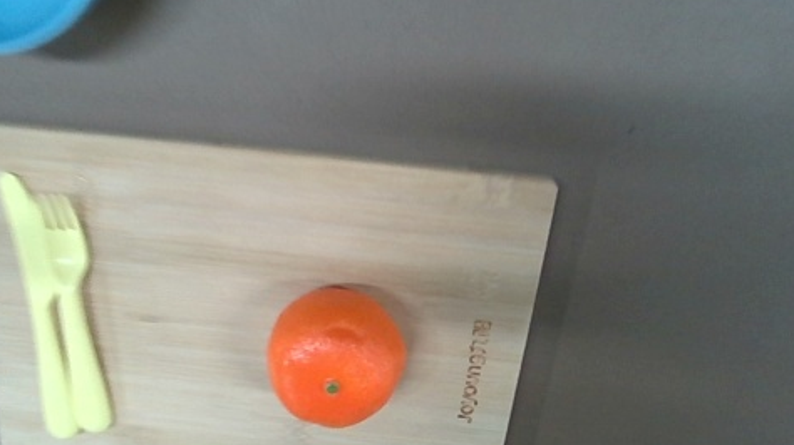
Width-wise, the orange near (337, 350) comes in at 0.072 m.
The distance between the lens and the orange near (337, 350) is 0.327 m.
